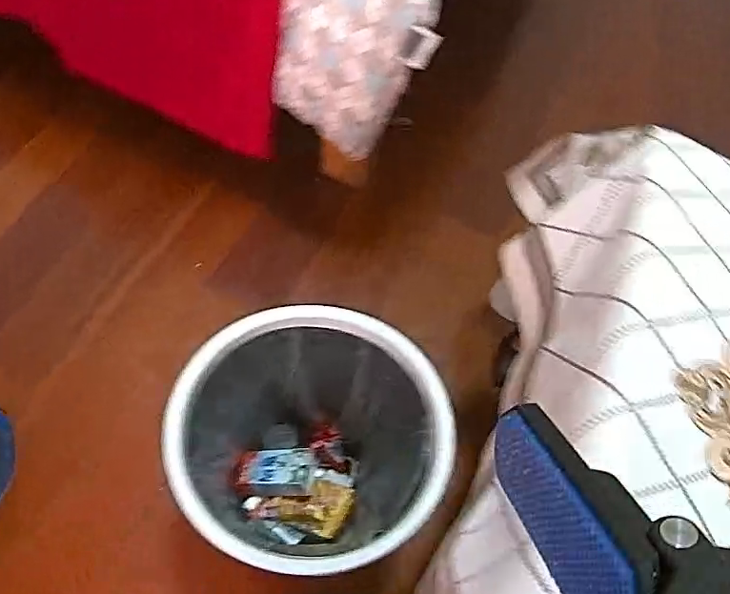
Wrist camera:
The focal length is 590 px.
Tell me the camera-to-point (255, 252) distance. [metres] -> 0.887 metres.
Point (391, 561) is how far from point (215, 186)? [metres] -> 0.644 metres.
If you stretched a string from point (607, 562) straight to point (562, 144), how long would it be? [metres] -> 0.665 metres.
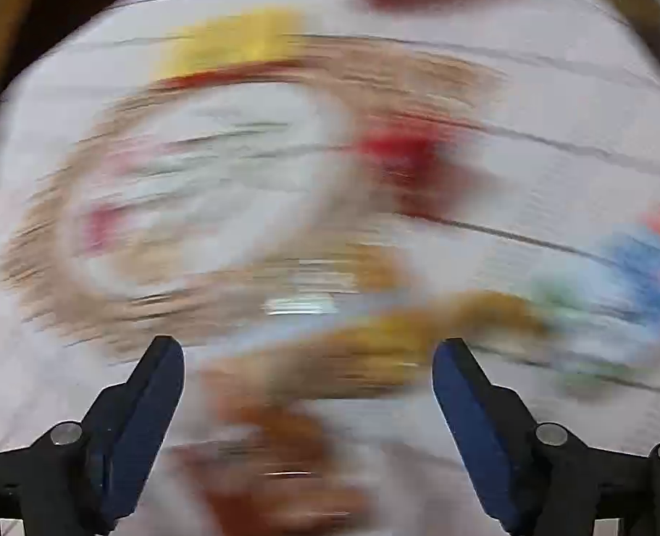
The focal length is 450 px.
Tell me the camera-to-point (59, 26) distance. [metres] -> 1.228 metres.
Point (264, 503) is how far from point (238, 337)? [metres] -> 0.091 metres.
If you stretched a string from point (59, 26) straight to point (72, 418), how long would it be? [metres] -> 1.590 metres.
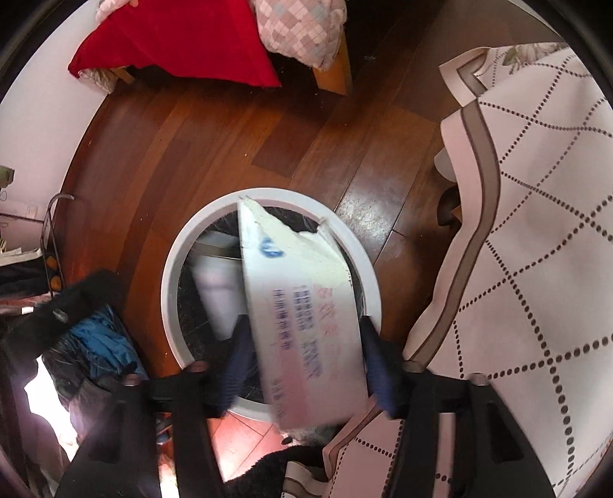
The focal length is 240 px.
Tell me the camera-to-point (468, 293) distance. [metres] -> 0.139 metres.
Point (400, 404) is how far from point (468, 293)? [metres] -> 0.119 metres.
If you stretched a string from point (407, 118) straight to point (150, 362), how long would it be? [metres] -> 0.998 metres.
